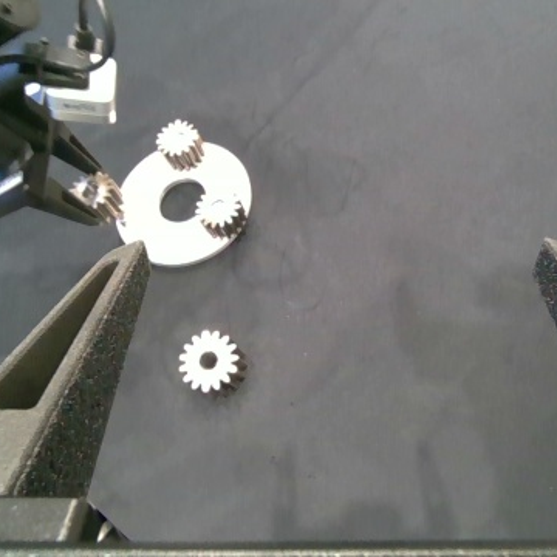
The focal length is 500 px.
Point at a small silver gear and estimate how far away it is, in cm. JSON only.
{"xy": [181, 141], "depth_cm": 49.2}
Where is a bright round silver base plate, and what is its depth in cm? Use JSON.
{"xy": [181, 245], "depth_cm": 47.6}
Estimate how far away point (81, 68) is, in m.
0.33
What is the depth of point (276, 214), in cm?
48.5
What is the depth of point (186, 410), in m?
0.43
